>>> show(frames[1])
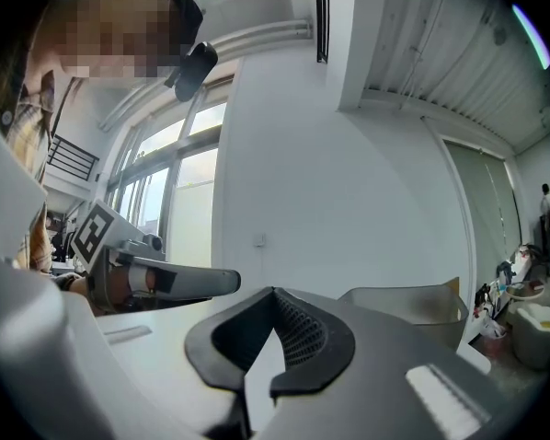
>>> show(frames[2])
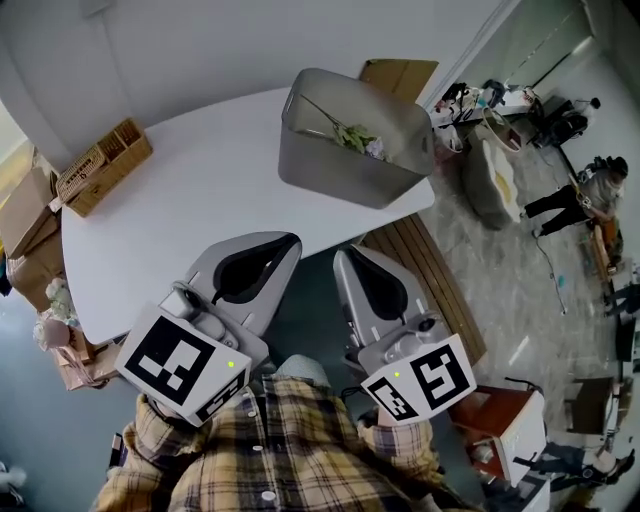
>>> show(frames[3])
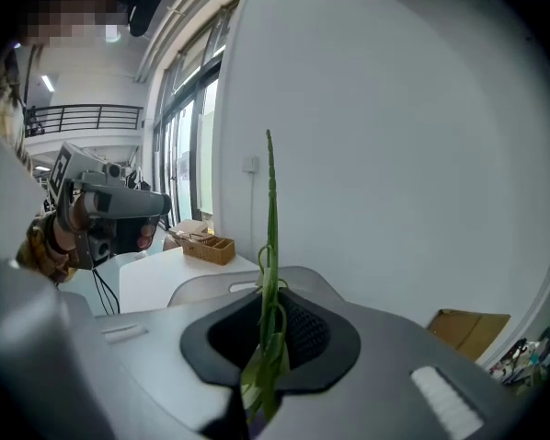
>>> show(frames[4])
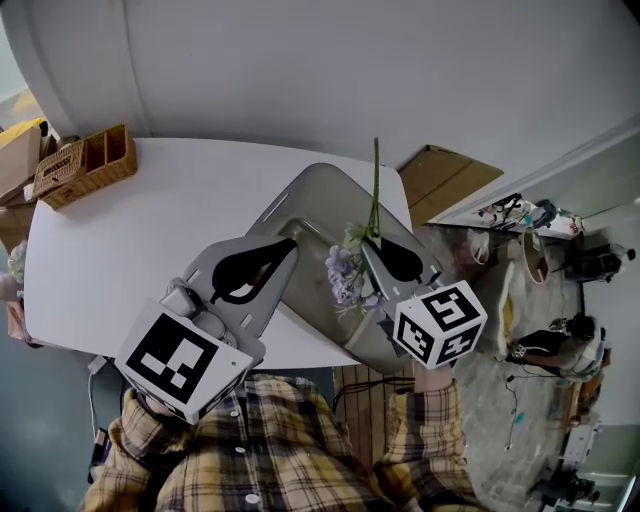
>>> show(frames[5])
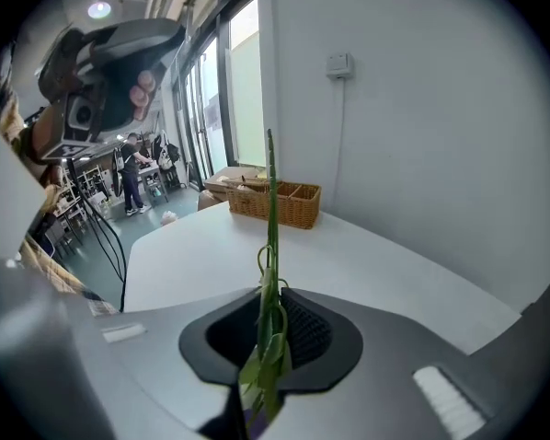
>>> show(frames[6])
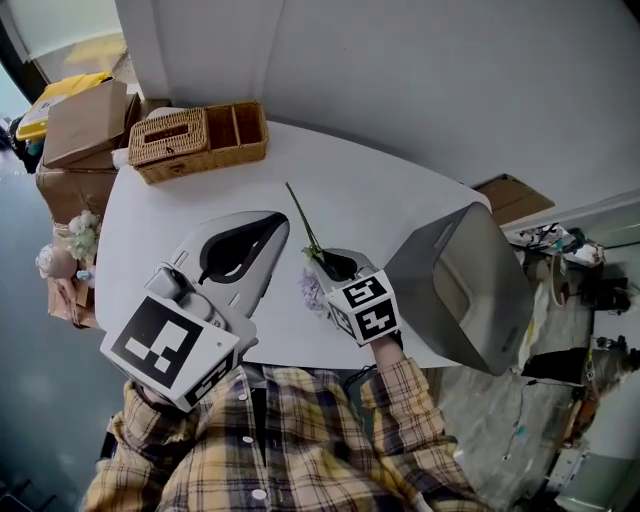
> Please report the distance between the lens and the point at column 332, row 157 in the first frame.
97.2 centimetres
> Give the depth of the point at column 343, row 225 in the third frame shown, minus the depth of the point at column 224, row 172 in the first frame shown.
-56.4 centimetres
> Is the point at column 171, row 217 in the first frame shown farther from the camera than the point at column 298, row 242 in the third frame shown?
Yes
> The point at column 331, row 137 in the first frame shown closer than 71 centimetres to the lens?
No
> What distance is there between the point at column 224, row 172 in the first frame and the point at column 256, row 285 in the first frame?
91.5 centimetres
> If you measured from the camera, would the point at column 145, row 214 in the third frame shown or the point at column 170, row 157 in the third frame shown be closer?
The point at column 145, row 214 in the third frame shown
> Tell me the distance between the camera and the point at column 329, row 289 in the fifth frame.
23.8 centimetres
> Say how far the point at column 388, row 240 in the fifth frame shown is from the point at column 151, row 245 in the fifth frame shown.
70.7 centimetres
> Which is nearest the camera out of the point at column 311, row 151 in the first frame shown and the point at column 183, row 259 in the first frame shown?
The point at column 311, row 151 in the first frame shown
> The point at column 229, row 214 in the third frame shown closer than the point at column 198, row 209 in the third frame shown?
Yes
